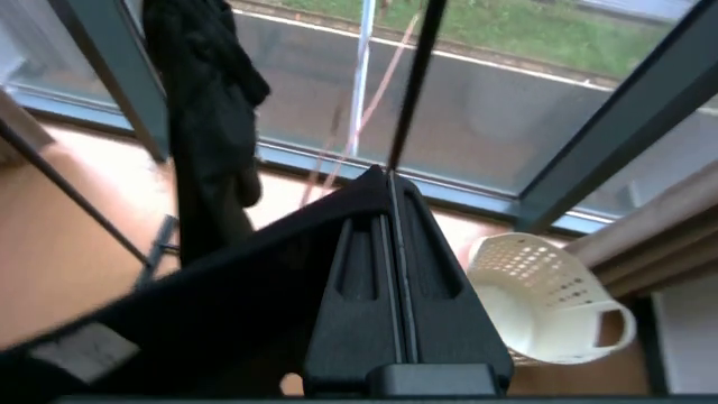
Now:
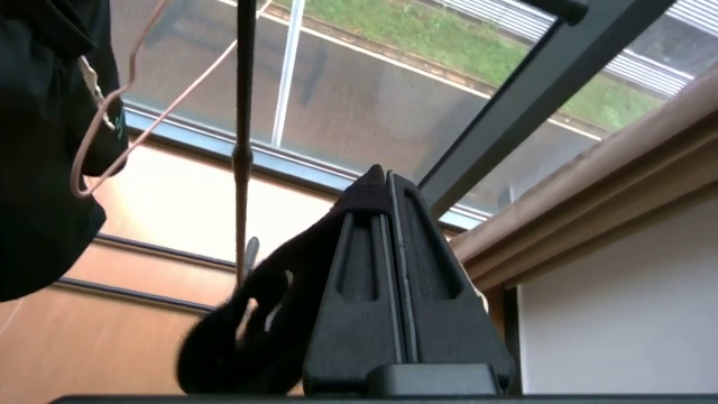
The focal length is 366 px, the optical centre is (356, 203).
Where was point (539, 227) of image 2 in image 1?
[689, 228]
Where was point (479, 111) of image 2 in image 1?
[599, 106]
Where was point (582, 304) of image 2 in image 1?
out of view
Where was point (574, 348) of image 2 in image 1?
out of view
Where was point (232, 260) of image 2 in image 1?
hidden
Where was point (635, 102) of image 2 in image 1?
out of view
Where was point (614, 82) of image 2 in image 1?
out of view
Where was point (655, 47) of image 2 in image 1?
out of view
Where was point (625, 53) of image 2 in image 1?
out of view
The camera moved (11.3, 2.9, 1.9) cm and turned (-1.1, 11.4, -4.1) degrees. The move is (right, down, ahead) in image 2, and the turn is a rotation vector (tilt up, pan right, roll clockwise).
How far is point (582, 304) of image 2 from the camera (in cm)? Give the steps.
In image 1: out of view, so can't triangulate
Estimated depth ~ 111.8 cm
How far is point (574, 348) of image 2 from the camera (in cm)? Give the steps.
In image 1: out of view, so can't triangulate
Estimated depth ~ 110.1 cm
